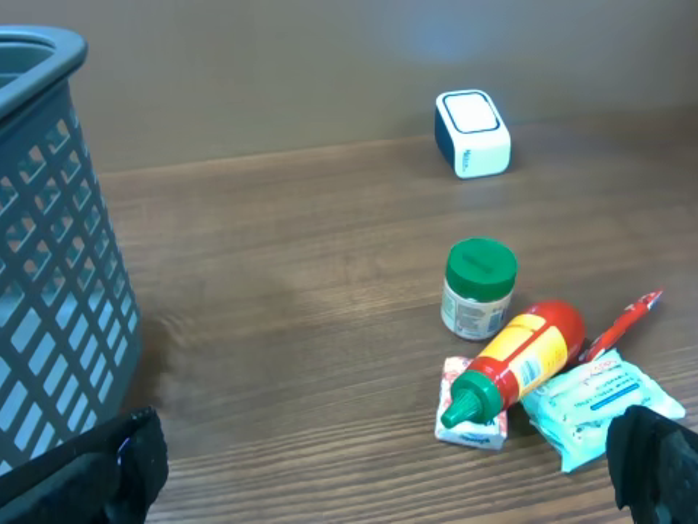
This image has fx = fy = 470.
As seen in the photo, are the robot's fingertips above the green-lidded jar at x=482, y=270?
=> No.
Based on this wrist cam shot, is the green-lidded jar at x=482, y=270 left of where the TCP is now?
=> no
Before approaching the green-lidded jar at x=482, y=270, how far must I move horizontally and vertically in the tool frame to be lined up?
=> It's 8.1 centimeters to the right and 12.6 centimeters down.
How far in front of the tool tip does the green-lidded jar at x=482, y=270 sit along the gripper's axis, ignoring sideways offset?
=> Close to 32.1 centimeters.
